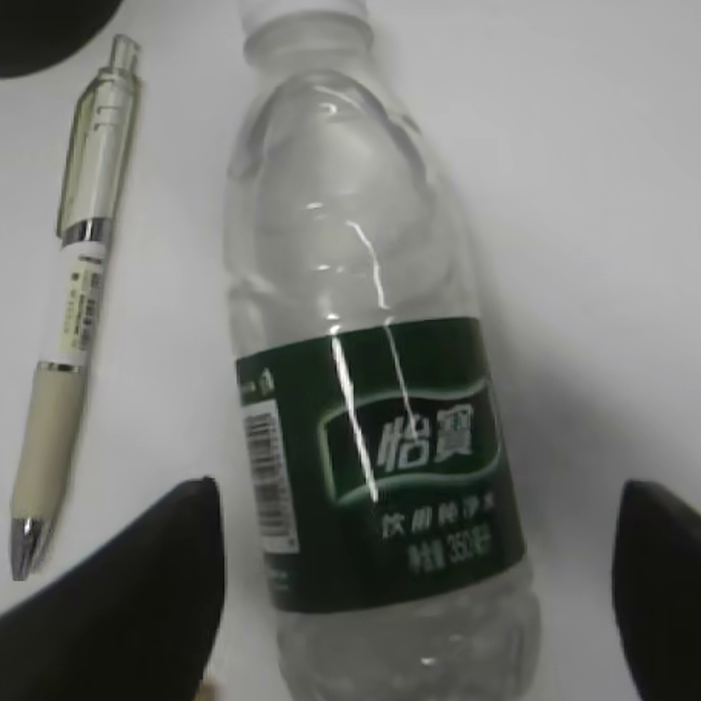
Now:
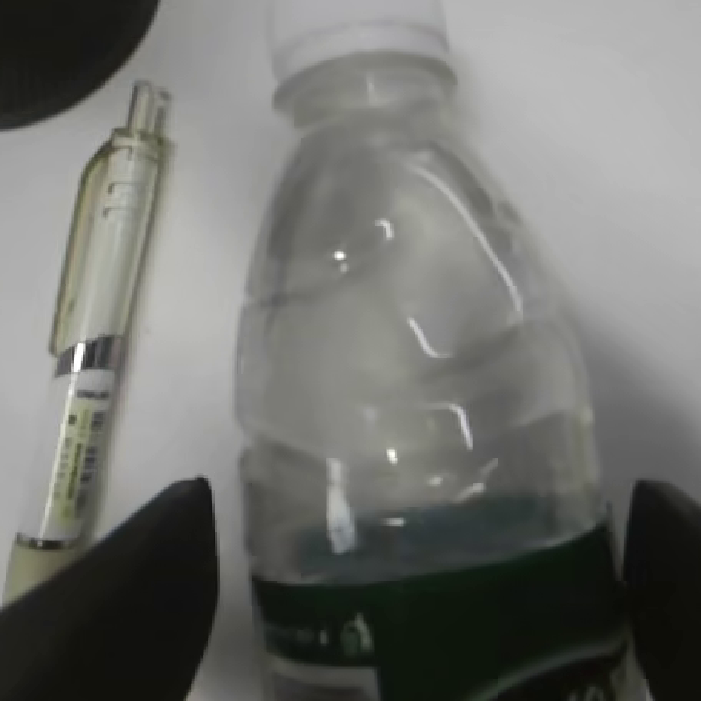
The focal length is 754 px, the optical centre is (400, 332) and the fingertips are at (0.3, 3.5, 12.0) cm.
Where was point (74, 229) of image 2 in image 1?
[72, 142]
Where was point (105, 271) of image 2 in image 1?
[96, 170]
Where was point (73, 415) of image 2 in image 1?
[76, 273]
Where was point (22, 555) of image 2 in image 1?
[43, 375]
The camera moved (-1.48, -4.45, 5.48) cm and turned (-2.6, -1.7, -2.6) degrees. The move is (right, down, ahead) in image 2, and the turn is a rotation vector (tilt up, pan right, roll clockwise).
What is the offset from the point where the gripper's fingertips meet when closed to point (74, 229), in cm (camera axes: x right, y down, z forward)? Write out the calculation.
In image 1: (72, 142)
Lens distortion: small
Without the rotation = (72, 142) rotated by (2.6, 1.7, 2.6) degrees = (104, 93)
Shift in y = 93 - 229 = -136 px
Pixels from centre = 93 - 332 = -239 px
Depth = (focal length · move down - pixels from centre · move ahead) / shift = (754 · (-4.45) - (-239) · 5.48) / (-136) = (-3355.3 - (-1309.72)) / (-136) = -2045.58 / (-136) = 15.0 cm
Right of the camera = (x - centre x) · depth / focal length = (74 - 400) · 15.0 / 754 = -6.5 cm
Down from the camera = (y - centre y) · depth / focal length = (229 - 332) · 15.0 / 754 = -2.0 cm
Offset = (right, down, depth) - fingertips = (-6.5, -2.0, 15.0) - (0.3, 3.5, 12.0) = (-6.8, -5.5, 3.0) cm
Between the fingers? no
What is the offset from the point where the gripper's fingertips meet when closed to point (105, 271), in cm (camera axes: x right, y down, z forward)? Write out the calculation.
In image 1: (96, 170)
Lens distortion: small
Without the rotation = (96, 170) rotated by (2.6, 1.7, 2.6) degrees = (127, 123)
Shift in y = 123 - 271 = -148 px
Pixels from centre = 123 - 332 = -209 px
Depth = (focal length · move down - pixels from centre · move ahead) / shift = (754 · (-4.45) - (-209) · 5.48) / (-148) = (-3355.3 - (-1145.32)) / (-148) = -2209.98 / (-148) = 14.9 cm
Right of the camera = (x - centre x) · depth / focal length = (105 - 400) · 14.9 / 754 = -5.8 cm
Down from the camera = (y - centre y) · depth / focal length = (271 - 332) · 14.9 / 754 = -1.2 cm
Offset = (right, down, depth) - fingertips = (-5.8, -1.2, 14.9) - (0.3, 3.5, 12.0) = (-6.1, -4.7, 2.9) cm
Between the fingers? no
